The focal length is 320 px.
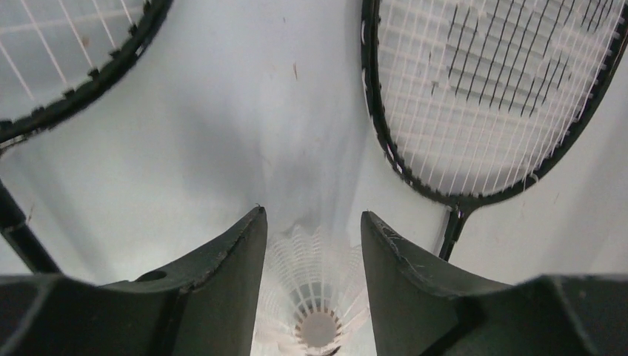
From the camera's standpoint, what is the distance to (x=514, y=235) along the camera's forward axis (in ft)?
0.816

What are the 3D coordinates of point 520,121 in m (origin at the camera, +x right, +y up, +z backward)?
(0.129, 0.036, -0.199)

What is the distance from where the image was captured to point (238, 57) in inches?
4.91

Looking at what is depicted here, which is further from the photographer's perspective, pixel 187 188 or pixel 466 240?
pixel 466 240

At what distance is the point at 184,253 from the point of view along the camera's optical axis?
0.145m

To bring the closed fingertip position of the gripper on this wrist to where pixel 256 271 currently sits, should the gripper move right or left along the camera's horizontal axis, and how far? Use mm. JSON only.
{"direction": "left", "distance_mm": 21}

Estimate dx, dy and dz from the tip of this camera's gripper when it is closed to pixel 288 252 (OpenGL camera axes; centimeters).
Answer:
(-1.2, -2.1, -1.6)

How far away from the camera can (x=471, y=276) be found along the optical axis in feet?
0.249

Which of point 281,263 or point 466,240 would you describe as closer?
point 281,263

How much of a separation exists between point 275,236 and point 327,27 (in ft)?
0.328

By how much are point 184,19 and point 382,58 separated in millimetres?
85

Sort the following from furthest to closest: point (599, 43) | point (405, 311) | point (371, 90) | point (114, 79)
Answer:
point (599, 43)
point (371, 90)
point (114, 79)
point (405, 311)

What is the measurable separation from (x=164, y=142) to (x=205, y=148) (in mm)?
16

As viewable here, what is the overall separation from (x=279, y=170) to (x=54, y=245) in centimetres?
9.3

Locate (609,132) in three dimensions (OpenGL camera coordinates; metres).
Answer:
(0.233, 0.037, -0.251)

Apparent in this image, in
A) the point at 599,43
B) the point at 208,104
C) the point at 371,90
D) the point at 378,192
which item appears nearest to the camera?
the point at 208,104

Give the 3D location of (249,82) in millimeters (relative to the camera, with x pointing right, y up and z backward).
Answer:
(-27, 39, -130)

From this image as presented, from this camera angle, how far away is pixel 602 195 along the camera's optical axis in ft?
0.926

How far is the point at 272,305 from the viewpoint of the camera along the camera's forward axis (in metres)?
0.173

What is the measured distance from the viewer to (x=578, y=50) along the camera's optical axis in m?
0.198

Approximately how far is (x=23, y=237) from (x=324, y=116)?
0.398ft

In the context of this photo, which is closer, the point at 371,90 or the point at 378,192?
the point at 371,90

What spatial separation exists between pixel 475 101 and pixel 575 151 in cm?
12.7

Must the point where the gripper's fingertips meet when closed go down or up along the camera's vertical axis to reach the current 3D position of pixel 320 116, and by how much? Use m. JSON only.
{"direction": "up", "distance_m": 0.046}

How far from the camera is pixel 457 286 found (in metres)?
0.064

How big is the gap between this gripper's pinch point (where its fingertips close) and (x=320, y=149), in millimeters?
32

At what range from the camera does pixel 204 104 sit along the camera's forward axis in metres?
0.126
